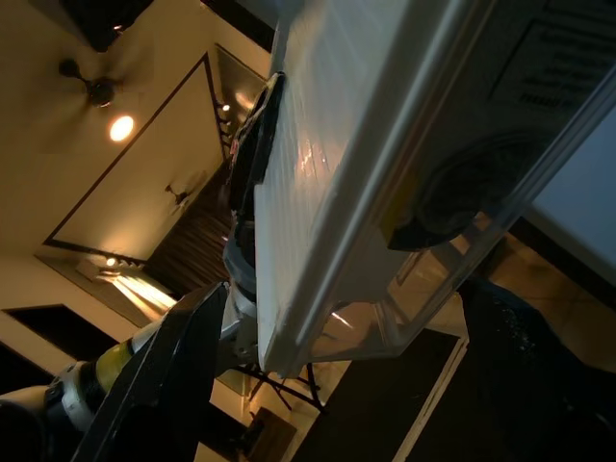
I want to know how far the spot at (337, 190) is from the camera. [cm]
The spot at (337, 190) sits about 9.1 cm away.
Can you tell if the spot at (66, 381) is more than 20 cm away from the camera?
Yes.
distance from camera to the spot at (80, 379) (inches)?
I'd say 11.2 in.
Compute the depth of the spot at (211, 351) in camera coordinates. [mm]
It's 93 mm away.
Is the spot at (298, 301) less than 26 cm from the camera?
Yes.
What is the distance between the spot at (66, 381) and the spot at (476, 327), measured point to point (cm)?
About 30.3 cm.
